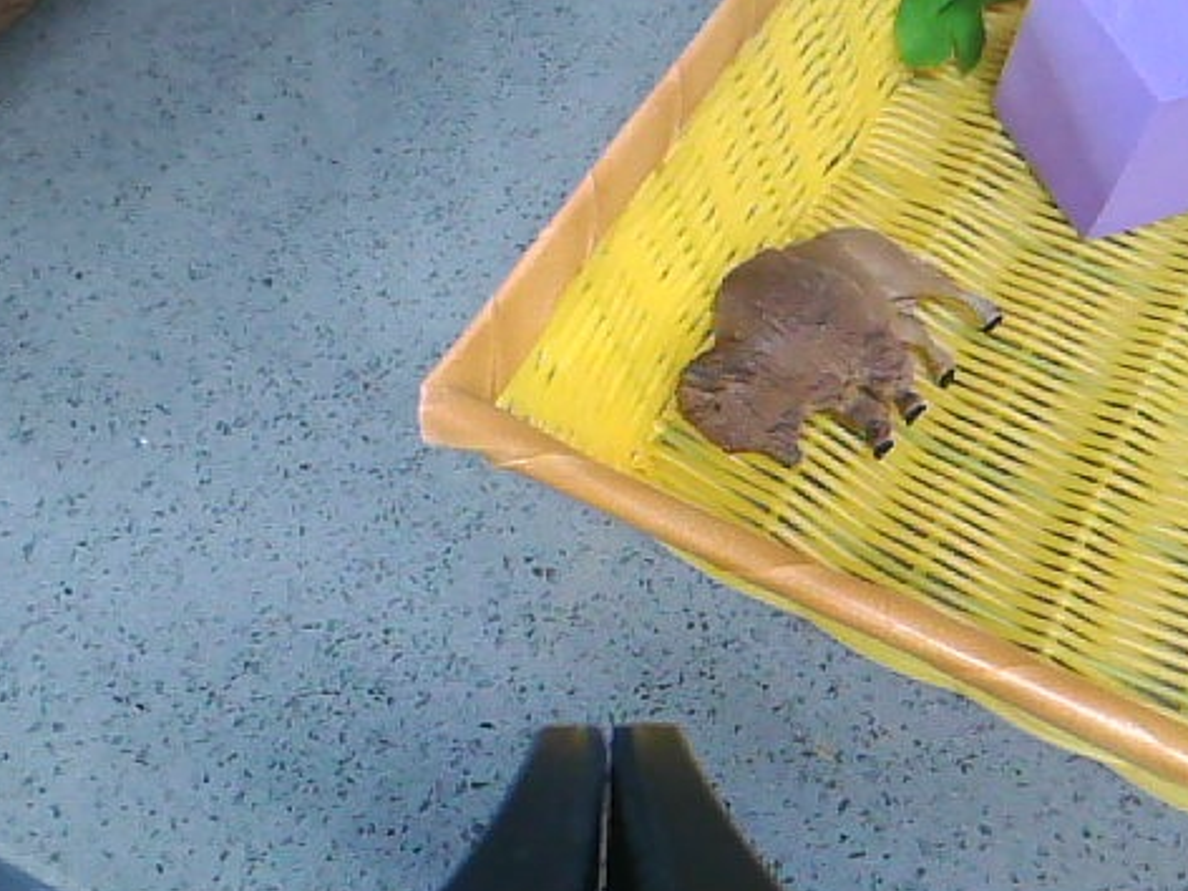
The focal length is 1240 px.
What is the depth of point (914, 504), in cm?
31.8
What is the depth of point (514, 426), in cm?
25.3
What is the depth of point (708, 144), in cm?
31.5
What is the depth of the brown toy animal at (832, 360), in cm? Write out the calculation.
True size ≈ 6.0 cm
Edges: (720, 289), (918, 415)
Size in pixels = sqrt((918 - 720)^2 + (415 - 289)^2) = 235 px
Distance from the camera = focal length * true size / size in pixels = 1240 * 6.0 / 235 = 31.7 cm
